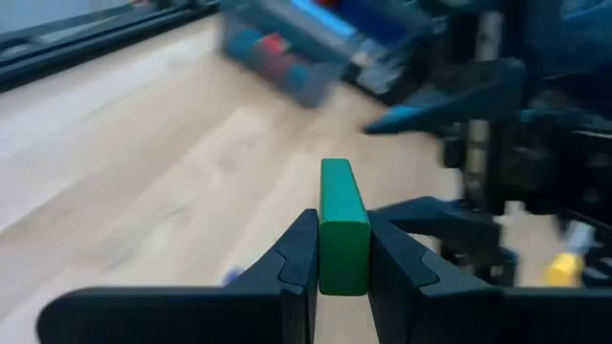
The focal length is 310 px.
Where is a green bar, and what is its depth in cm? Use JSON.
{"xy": [343, 226], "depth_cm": 8.4}
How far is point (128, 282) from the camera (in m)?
0.225
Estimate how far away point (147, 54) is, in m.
0.395
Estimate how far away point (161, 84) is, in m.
0.370
